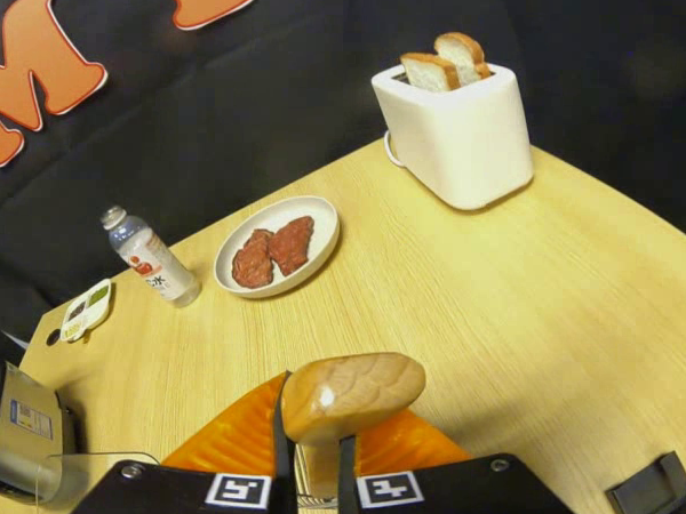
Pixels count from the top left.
Prompt: Which one is farther, camera-wise: point (x=58, y=314) or point (x=239, y=16)?
Response: Point (x=58, y=314)

Prompt: I want to know how far point (x=340, y=286) is from the camera.
Response: 16.8 inches

Prompt: Which is more close to camera, point (x=503, y=110) or point (x=199, y=49)?
Response: Point (x=503, y=110)

Prompt: Between point (x=199, y=49) and point (x=289, y=23), how far is it?
Response: 6.7 inches

Prompt: please estimate depth for point (x=289, y=23)
Response: 20.3 inches

Prompt: How far from the camera would you say point (x=575, y=282) is?
Response: 11.5 inches

Prompt: Point (x=239, y=16) from point (x=503, y=110), distance?
Response: 19.2 inches

Prompt: Estimate the true distance between point (x=340, y=286) and point (x=58, y=314).
Response: 28.4 inches

